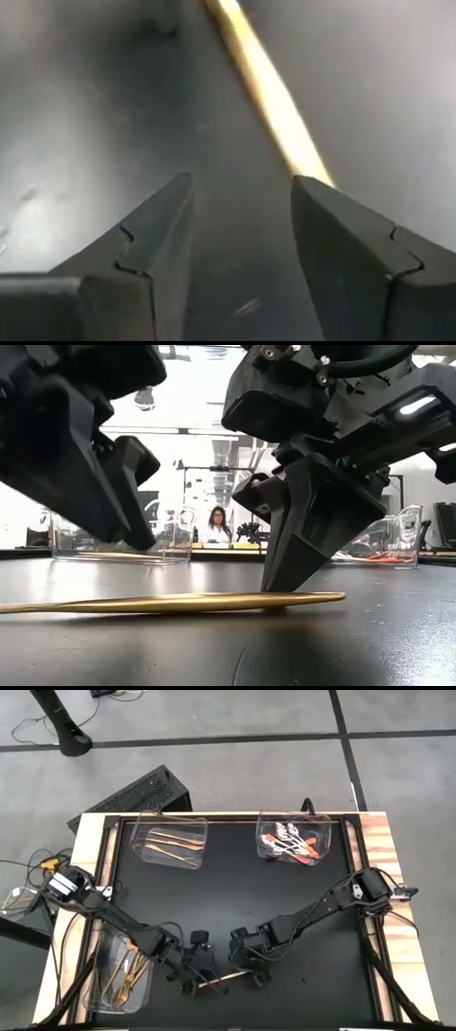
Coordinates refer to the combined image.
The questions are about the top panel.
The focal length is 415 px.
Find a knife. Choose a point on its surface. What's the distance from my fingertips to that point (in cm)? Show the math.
Where the fingertips would meet: pixel (242, 192), depth ≈ 11.0 cm
Knife: pixel (252, 65), depth ≈ 15.1 cm
Forward = object depth - fingertip depth = 15.1 - 11.0 = 4.1 cm
Right of the fingertips ≈ 0.7 cm
Down from the fingertips ≈ -3.9 cm
Distance = √(forward² + right² + down²) = √(4.1² + 0.7² + (-3.9)²) = 5.7 cm
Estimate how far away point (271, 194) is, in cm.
13.6
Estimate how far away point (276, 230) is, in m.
0.133
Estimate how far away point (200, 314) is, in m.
0.123
